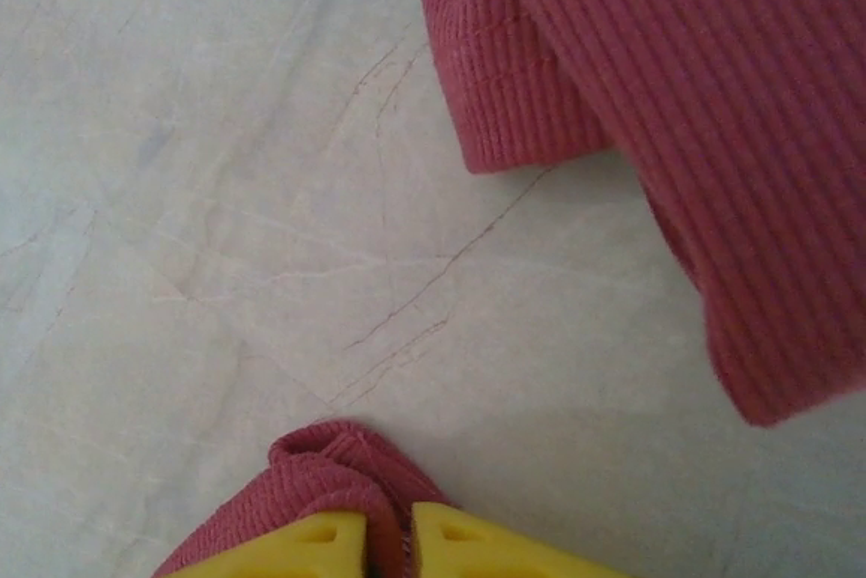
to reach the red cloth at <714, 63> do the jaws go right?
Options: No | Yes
Yes

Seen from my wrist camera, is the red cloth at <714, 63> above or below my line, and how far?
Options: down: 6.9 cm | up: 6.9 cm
up: 6.9 cm

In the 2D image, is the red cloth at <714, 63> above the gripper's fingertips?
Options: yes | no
yes

